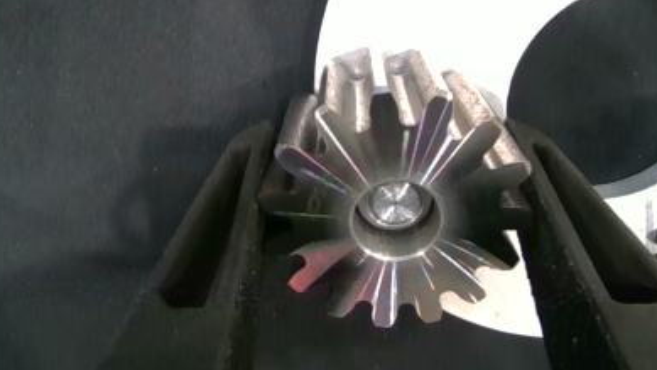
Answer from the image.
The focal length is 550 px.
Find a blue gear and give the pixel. No blue gear in view, so I can't say.
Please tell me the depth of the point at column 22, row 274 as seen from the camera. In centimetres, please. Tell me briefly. The depth of the point at column 22, row 274 is 15.7 centimeters.
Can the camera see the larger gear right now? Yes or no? yes
